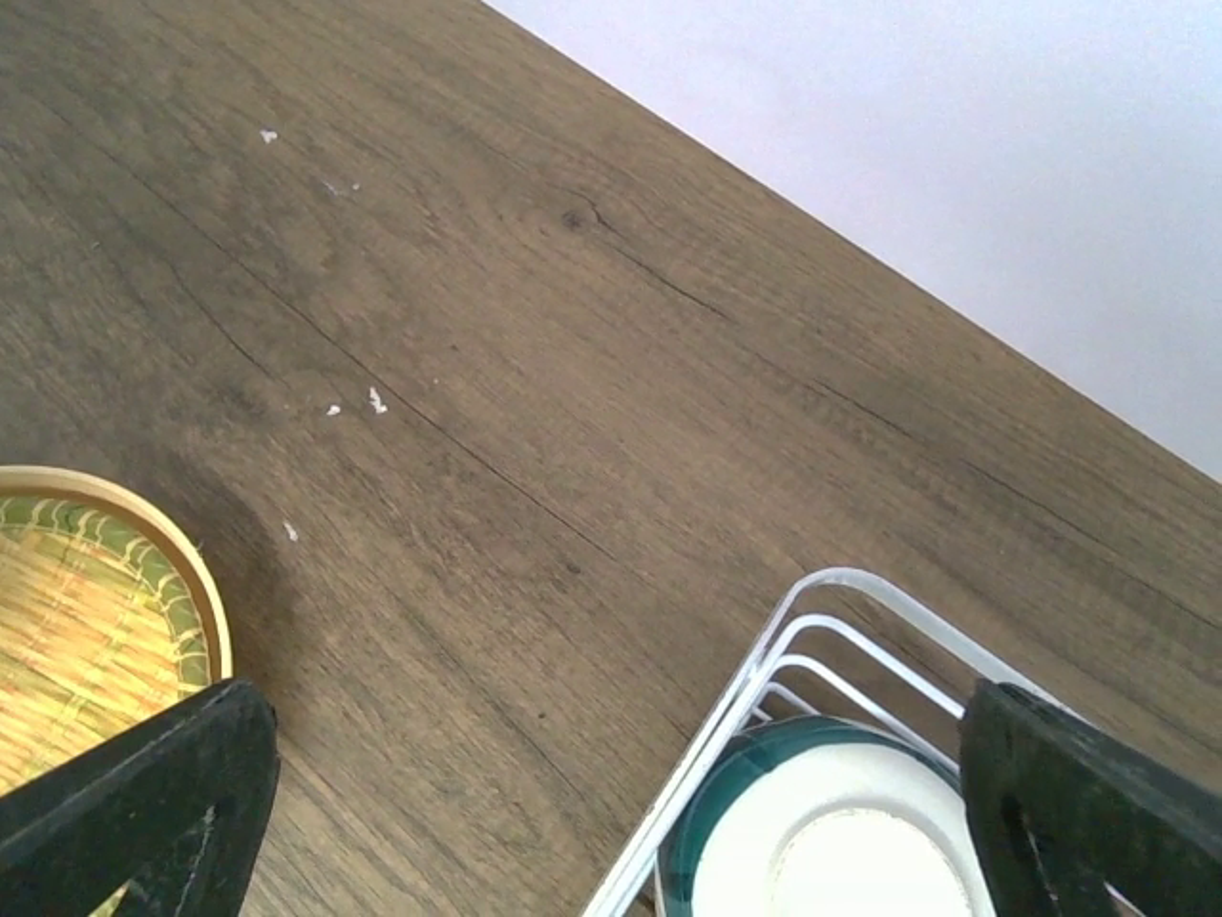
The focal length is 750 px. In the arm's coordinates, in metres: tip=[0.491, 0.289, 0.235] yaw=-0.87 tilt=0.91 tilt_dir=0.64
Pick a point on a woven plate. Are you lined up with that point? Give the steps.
Woven plate: pixel (111, 619)
Spot straight below the gripper: (576, 796)
Offset right in the picture ~ -0.180 m
Offset up in the picture ~ 0.059 m
Picture right, in the arm's axes = (cos(yaw), sin(yaw)) = (cos(-0.87), sin(-0.87)) = (0.645, -0.764)
Picture up, in the arm's axes = (-sin(yaw), cos(yaw)) = (0.764, 0.645)
Move = offset right * picture right + offset up * picture up = -0.180 * (0.645, -0.764) + 0.059 * (0.764, 0.645) = (-0.071, 0.176) m
Target = tip + move = (0.491, 0.289) + (-0.071, 0.176) = (0.420, 0.465) m
Length of the move = sqrt((-0.071)**2 + 0.176**2) = 0.190 m
Lined up (within 0.02 m)? 0.190 >= 0.02, so no
